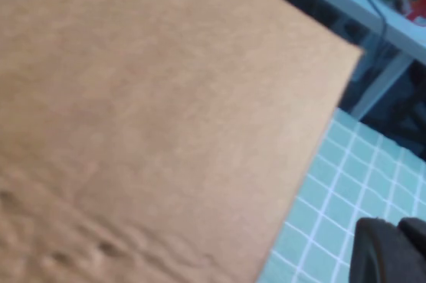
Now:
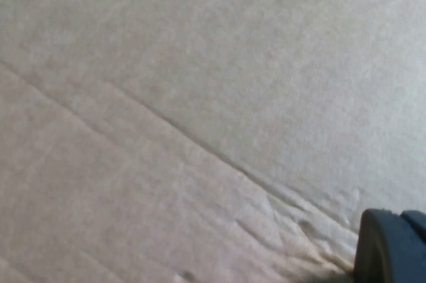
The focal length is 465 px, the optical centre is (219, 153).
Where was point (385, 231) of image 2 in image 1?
on the gripper
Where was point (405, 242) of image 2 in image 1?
on the gripper
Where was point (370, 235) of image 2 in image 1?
on the gripper
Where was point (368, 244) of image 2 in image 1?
on the gripper
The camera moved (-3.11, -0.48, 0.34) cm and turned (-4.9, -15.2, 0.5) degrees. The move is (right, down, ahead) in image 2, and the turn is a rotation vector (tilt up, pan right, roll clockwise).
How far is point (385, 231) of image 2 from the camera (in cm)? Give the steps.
In image 1: it moves with the camera, so can't triangulate
Estimated depth ~ 10.4 cm
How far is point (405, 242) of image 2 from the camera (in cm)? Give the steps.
In image 1: it moves with the camera, so can't triangulate
Estimated depth ~ 10.0 cm
